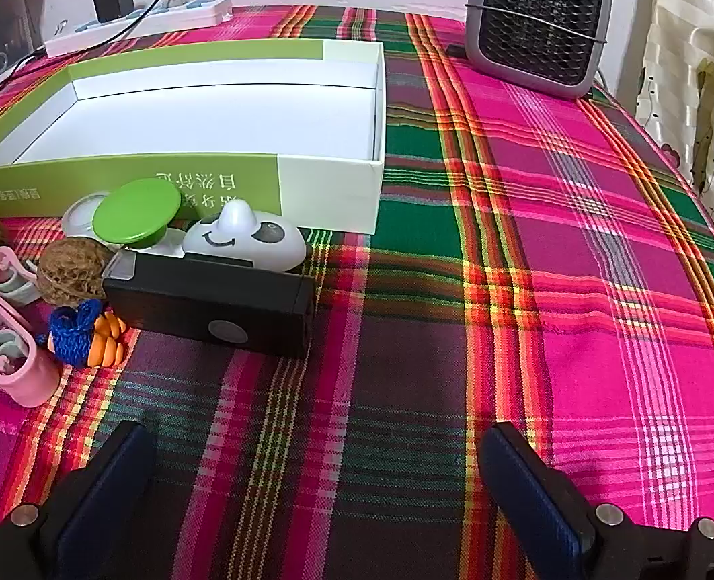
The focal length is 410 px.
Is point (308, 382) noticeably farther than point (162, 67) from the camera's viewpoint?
No

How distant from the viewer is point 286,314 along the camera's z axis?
4.38 inches

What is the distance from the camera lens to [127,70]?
24.1 centimetres

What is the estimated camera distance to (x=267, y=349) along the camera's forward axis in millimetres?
125

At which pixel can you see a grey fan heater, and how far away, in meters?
(540, 16), 0.251 meters

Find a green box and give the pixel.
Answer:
[181,184]

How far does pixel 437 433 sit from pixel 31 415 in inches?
5.32

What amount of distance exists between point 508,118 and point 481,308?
0.176 meters

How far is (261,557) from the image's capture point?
8.9 cm

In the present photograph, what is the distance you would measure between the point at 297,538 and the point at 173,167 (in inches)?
5.36

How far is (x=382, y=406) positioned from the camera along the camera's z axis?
0.121m

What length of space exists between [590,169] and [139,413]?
27.4cm

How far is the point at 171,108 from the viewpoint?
235 mm

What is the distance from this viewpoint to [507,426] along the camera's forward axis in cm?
10.2

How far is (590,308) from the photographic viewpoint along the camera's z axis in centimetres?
15.2

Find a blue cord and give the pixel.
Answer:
(73,332)

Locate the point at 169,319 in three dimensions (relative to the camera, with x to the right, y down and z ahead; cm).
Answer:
(-5.8, 0.9, 11.9)

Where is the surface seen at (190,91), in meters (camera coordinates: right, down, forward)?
(-0.113, -0.142, 0.251)

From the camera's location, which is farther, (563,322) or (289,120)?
(289,120)

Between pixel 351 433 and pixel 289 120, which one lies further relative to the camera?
pixel 289 120

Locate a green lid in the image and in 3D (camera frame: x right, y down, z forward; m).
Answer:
(137, 211), at (-0.075, -0.028, 0.127)
